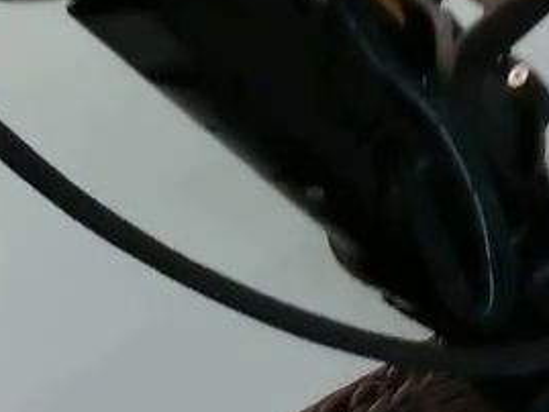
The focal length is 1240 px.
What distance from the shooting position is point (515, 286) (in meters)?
0.344

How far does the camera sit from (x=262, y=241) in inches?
21.79

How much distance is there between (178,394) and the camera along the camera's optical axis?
51.2 centimetres

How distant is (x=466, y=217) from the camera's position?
0.328 metres

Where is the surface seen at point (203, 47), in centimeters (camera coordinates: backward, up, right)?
(-28.0, 3.5, -1.6)

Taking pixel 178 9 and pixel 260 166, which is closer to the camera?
pixel 178 9

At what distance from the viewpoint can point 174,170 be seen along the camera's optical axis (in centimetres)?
57.2

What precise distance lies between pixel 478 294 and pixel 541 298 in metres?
0.021

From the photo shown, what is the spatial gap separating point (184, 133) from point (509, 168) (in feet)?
0.882

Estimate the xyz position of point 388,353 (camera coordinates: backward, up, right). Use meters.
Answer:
(-0.355, -0.042, 0.032)

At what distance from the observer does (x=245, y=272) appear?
54.5 cm

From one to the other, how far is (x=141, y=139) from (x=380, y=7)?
0.938 ft

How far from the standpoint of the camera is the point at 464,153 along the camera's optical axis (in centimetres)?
31.9

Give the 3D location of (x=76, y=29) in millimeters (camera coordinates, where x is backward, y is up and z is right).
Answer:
(-614, 87, -98)

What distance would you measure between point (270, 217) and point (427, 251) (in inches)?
9.22

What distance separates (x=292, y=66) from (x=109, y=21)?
43 millimetres

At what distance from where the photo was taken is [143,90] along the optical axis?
0.596 metres

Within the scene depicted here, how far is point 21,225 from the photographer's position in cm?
55.2

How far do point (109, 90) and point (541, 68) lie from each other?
0.207 meters
